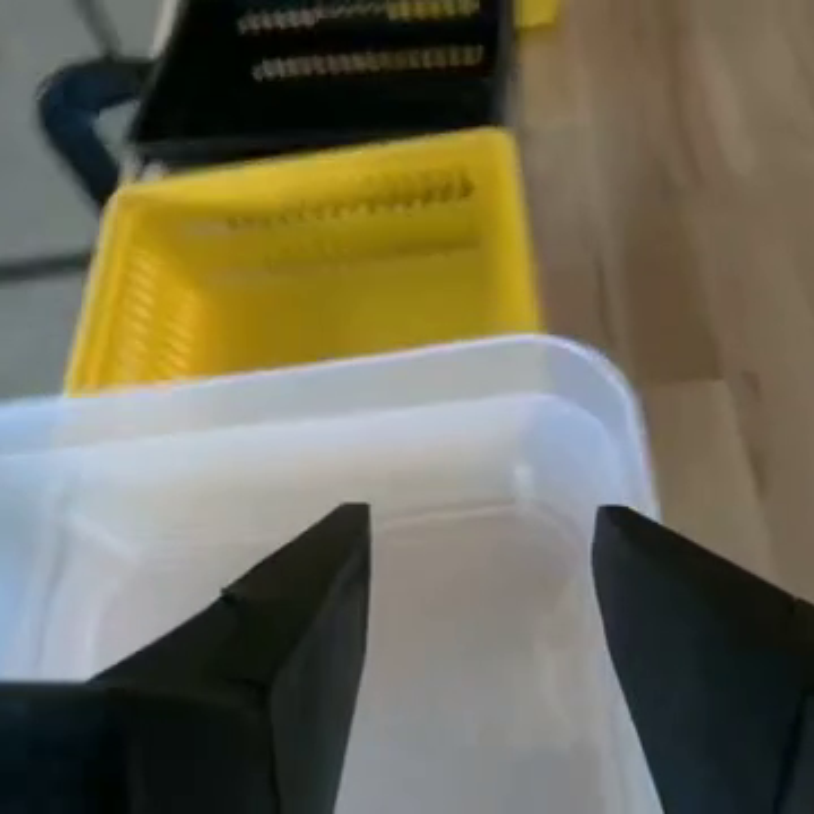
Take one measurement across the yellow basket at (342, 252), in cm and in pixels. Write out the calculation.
True size ≈ 16.0 cm
Edges: (89, 289), (525, 227)
Size in pixels = √((525 - 89)² + (289 - 227)²) = 440 px
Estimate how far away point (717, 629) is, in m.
0.071
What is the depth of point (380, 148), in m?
0.275
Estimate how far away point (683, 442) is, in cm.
31.4
